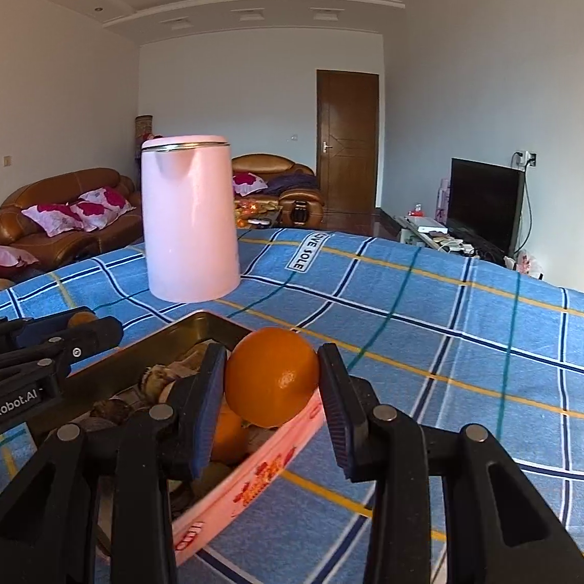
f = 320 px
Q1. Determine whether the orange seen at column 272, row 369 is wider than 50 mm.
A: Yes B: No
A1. B

